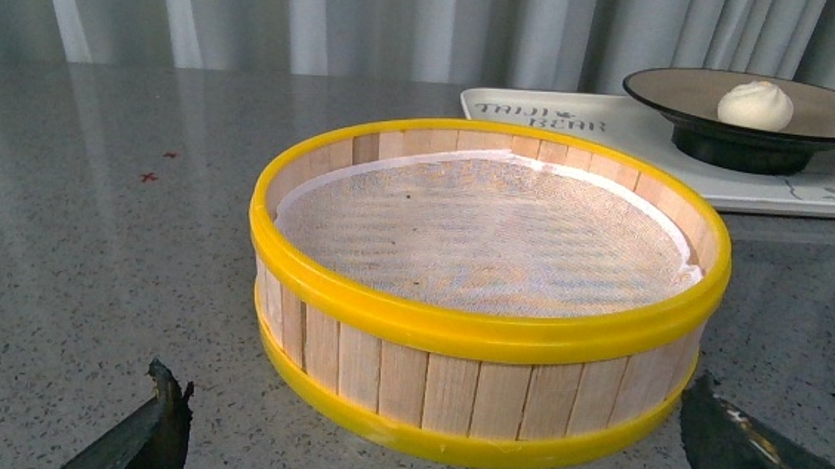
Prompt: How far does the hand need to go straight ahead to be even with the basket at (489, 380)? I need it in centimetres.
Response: Estimated 8.0 cm.

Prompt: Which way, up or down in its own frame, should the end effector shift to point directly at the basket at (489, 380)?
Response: You'd move down.

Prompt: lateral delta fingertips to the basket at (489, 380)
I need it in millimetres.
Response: My estimate is 30 mm right.

